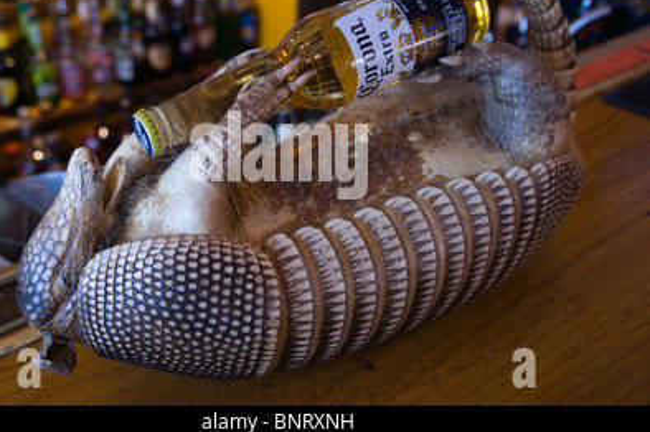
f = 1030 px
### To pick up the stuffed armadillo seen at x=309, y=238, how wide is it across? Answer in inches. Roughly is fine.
7

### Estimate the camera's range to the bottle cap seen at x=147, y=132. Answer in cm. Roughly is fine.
62

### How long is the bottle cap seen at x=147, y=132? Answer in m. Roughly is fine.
0.03

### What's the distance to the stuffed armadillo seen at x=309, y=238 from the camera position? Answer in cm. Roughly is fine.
64

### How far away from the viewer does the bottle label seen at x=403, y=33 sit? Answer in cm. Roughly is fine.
64

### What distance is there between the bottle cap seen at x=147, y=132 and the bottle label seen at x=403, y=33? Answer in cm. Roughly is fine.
17

